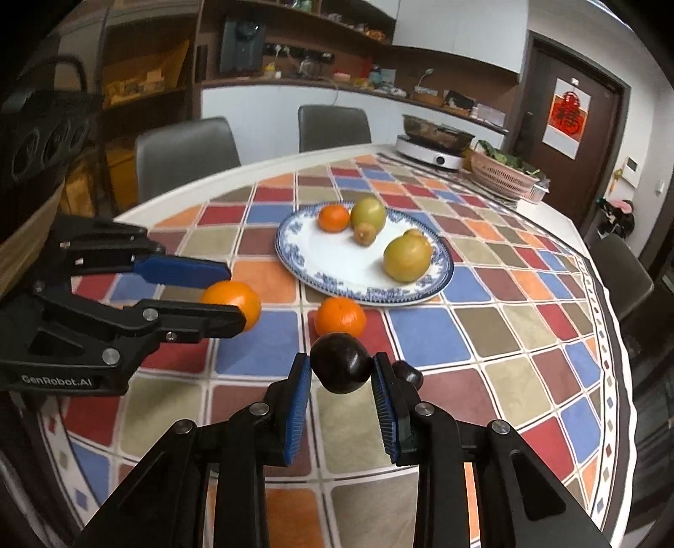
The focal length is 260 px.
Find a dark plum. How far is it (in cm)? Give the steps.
Position in the image: (340, 368)
Opposite edges: (318, 377), (363, 346)
Span in the image = √((363 − 318)² + (377 − 346)²) = 55 px
Actual span ≈ 2.5 cm
Distance = focal length × actual span ÷ span in the image = 260 × 2.5 ÷ 55 = 11.8 cm
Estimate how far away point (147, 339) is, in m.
0.08
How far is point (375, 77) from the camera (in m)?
1.74
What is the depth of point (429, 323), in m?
0.24
